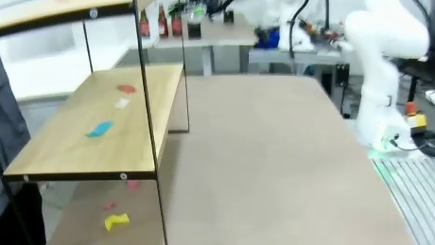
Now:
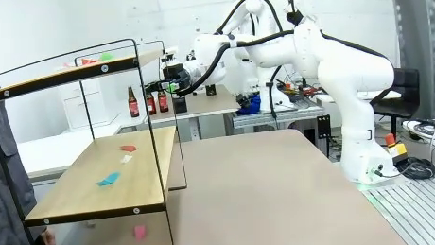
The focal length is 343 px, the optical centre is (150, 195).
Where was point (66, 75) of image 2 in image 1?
[48, 18]
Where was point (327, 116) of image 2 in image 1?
[346, 65]
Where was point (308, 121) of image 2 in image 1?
[327, 66]
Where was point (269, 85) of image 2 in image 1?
[290, 23]
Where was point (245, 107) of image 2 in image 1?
[263, 42]
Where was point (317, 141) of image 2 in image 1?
[333, 89]
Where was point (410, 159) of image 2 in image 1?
[429, 133]
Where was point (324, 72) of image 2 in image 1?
[352, 27]
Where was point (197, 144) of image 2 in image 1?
[206, 81]
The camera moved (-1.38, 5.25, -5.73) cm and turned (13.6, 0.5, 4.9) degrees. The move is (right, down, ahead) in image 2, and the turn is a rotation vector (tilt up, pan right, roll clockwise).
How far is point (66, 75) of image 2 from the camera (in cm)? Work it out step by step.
Match in image 1: (48, 18)
Lens distortion: too large to triangulate
Depth ≈ 36.8 cm
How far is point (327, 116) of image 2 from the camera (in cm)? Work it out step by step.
Match in image 1: (346, 65)
Lens distortion: too large to triangulate
Depth ≈ 196.5 cm
